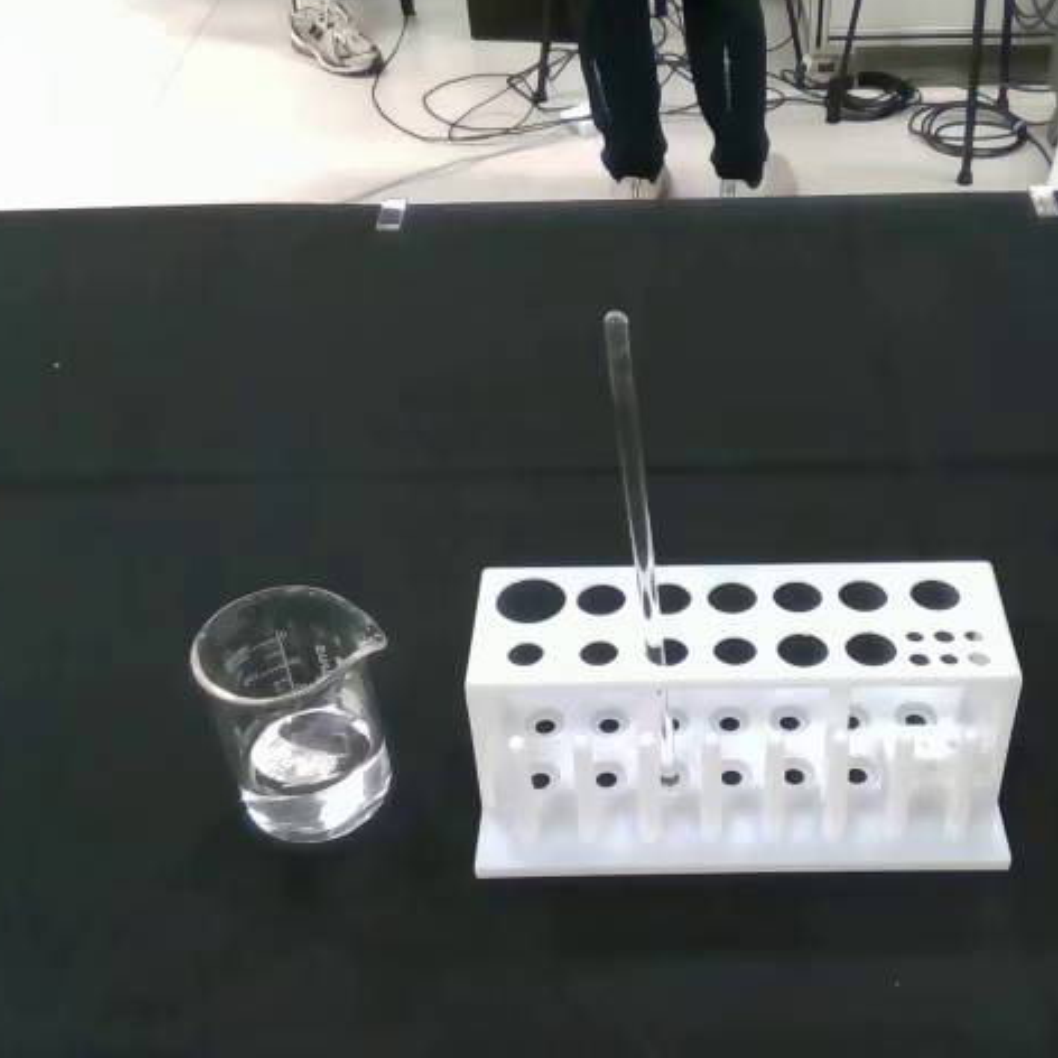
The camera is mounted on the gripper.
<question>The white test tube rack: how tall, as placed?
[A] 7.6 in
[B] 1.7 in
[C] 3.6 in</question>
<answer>[C] 3.6 in</answer>
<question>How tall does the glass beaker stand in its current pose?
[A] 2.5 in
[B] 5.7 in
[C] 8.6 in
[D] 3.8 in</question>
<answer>[D] 3.8 in</answer>
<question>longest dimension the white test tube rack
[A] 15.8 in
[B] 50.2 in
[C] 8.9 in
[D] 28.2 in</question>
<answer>[C] 8.9 in</answer>
